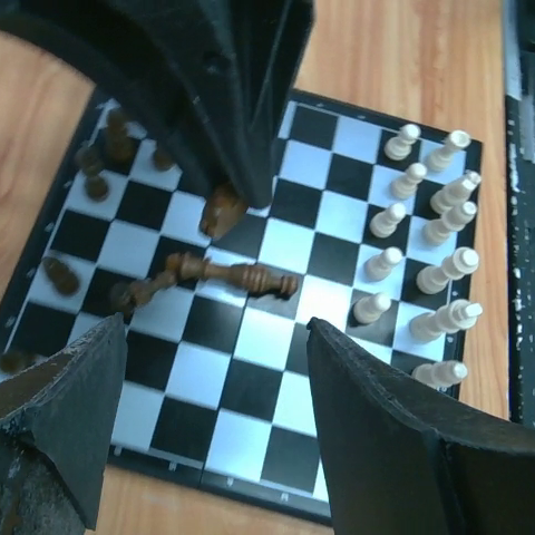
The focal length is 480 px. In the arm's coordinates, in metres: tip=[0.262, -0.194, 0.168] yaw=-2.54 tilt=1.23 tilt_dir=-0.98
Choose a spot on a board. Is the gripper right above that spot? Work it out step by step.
Board: at (214, 424)
Spot straight below the gripper: (207, 381)
Gap right in the image ≈ 0.004 m
Gap up in the image ≈ -0.024 m
Image right, in the arm's axes = (cos(yaw), sin(yaw)) = (cos(-2.54), sin(-2.54)) = (-0.824, -0.566)
Image up, in the arm's axes = (-sin(yaw), cos(yaw)) = (0.566, -0.824)
Move = gap right × image right + gap up × image up = 0.004 × (-0.824, -0.566) + (-0.024) × (0.566, -0.824) = (-0.017, 0.018) m
Goal = tip + move = (0.262, -0.194) + (-0.017, 0.018) = (0.245, -0.176) m
Length of the move = √((-0.017)² + 0.018²) = 0.025 m
Lined up (within 0.02 m)? 0.025 ≥ 0.02, so no
